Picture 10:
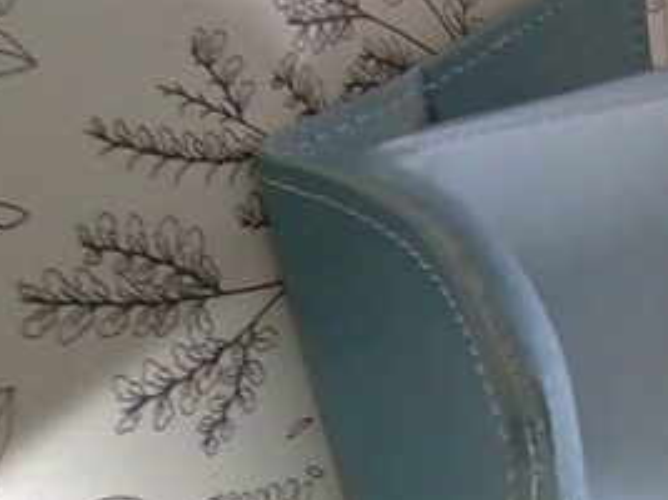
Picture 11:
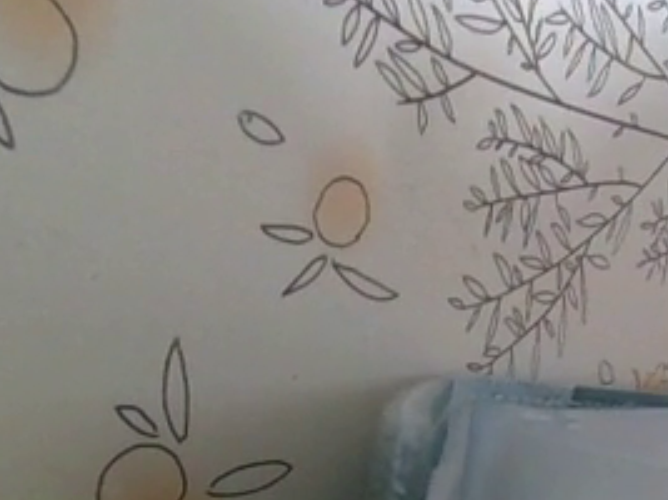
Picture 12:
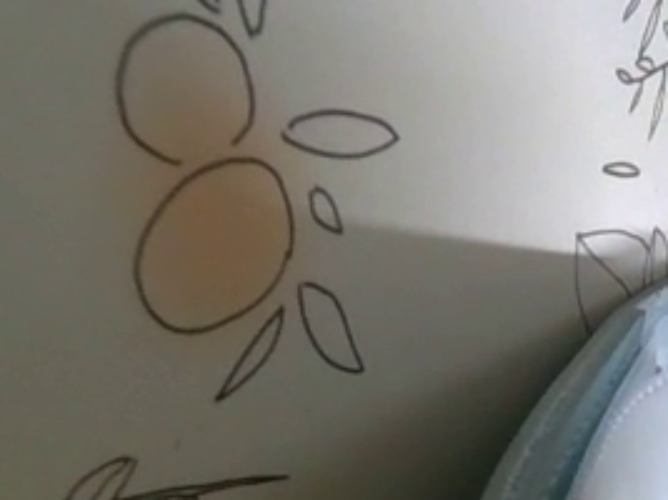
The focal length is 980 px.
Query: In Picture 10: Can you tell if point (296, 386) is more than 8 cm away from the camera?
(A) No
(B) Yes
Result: B
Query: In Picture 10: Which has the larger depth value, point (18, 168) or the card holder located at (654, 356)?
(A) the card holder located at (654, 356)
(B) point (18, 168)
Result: A
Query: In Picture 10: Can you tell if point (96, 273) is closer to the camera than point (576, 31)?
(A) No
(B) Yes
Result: B
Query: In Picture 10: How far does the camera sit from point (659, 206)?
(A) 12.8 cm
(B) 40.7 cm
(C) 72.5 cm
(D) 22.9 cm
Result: A
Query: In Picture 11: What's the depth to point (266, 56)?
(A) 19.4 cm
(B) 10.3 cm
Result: B
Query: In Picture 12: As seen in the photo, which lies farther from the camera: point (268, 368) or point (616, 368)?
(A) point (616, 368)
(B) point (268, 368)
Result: A
